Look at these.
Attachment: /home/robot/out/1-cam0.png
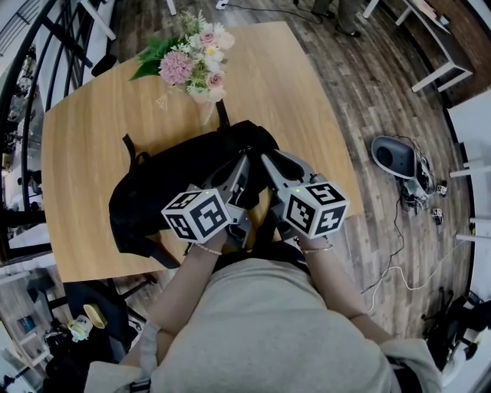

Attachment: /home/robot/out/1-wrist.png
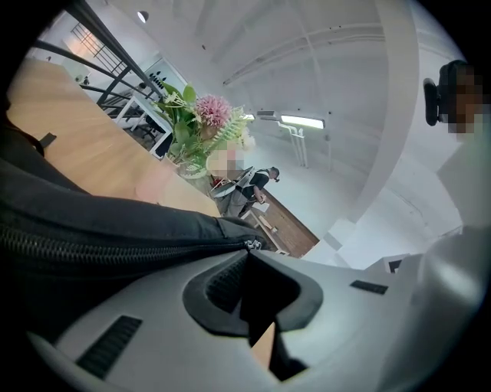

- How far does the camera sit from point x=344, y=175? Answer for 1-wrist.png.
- 2.47 m
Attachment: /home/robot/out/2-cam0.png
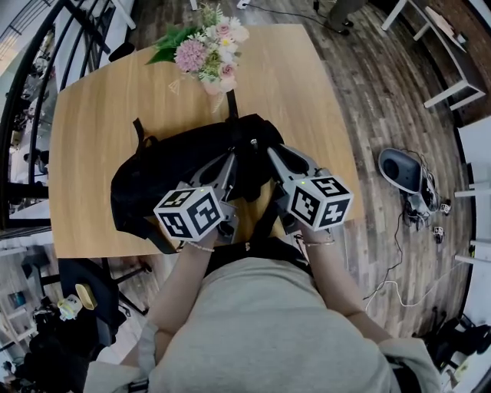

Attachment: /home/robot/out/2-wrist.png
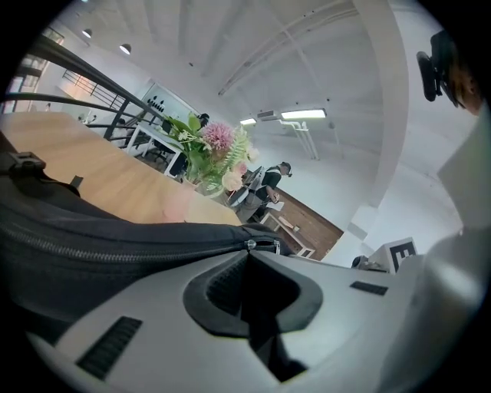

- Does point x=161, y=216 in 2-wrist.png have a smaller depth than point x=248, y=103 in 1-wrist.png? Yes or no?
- yes
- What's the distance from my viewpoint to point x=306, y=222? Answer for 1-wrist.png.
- 2.52 m
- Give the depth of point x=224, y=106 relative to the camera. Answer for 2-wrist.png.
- 4.59 m
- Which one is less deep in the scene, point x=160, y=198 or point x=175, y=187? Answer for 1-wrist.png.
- point x=160, y=198
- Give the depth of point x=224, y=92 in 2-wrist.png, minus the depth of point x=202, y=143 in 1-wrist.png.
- 3.62 m
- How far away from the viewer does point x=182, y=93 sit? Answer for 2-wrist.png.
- 3.61 m
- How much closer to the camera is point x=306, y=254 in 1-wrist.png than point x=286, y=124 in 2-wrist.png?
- 0.52 m
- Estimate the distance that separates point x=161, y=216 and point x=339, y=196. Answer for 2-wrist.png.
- 3.12 m
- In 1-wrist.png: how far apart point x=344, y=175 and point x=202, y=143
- 3.53 m
